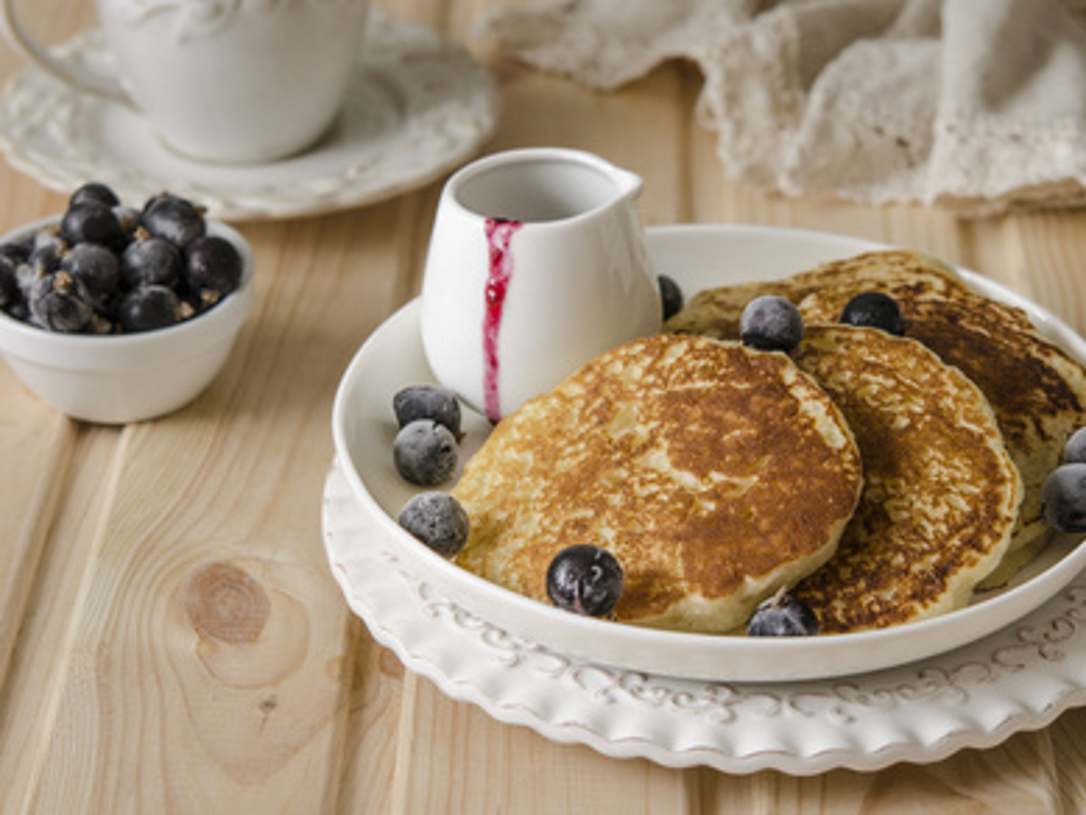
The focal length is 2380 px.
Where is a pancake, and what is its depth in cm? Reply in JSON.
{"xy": [961, 341], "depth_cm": 65.2}
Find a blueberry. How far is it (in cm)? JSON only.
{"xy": [584, 579], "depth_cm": 56.9}
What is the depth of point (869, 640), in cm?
56.4
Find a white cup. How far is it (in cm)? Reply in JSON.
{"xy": [534, 274], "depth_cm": 64.5}
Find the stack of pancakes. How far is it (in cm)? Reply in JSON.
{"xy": [791, 459], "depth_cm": 59.2}
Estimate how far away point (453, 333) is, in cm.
66.0
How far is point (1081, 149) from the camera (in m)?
0.825
